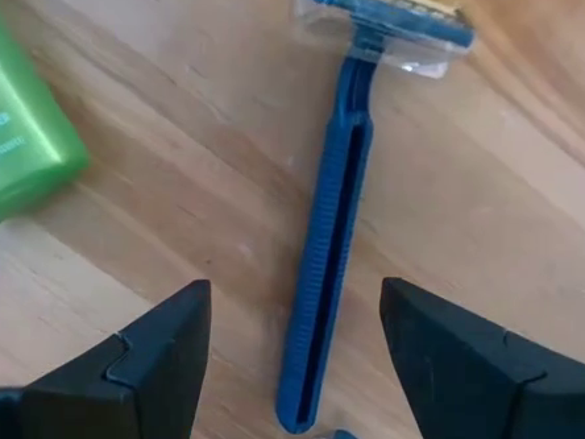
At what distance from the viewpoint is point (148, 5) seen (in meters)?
0.097

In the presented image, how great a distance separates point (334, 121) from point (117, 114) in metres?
0.052

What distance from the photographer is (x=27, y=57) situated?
0.097m

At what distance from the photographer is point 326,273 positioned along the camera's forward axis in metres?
0.108

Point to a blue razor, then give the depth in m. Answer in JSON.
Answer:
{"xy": [331, 247], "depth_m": 0.106}

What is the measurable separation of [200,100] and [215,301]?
0.050 metres

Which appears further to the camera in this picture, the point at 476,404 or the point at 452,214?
the point at 452,214

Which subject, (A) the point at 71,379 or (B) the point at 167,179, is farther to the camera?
(B) the point at 167,179

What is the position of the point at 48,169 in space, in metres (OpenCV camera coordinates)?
(-0.051, -0.011, 0.086)

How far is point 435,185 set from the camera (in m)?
0.107

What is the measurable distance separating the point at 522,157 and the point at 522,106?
0.040 ft

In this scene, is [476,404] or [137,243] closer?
[476,404]

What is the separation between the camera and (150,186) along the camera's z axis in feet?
0.340

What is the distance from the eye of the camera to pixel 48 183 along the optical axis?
0.090m

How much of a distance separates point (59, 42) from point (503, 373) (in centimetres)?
11.2

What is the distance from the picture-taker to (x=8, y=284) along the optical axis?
10.6 cm

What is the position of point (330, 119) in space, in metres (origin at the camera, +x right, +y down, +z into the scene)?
(0.009, -0.024, 0.103)

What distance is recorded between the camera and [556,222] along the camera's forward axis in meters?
0.110
